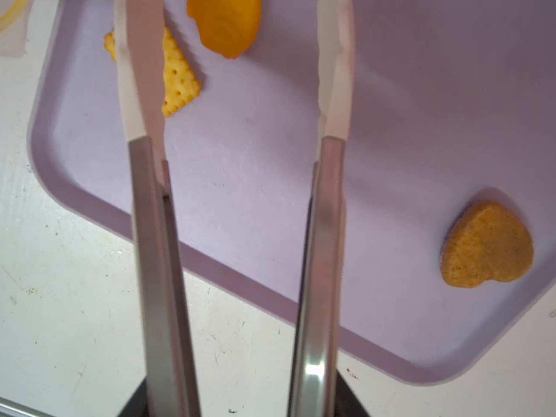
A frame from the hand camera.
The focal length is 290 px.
Which of the point at [431, 19] and the point at [65, 280] is at the greater distance from the camera?
The point at [65, 280]
Which of the point at [549, 215] and the point at [32, 181] is at the greater distance from the camera?
The point at [549, 215]
Which of the point at [417, 107] and the point at [83, 308] is at the greater distance from the camera?
The point at [83, 308]
Can you tell how far the point at [413, 154] is from the camera? No need to be exact.
18 cm
Distance from the point at [83, 308] to the point at [431, 19]? No need to be exact.
28 cm
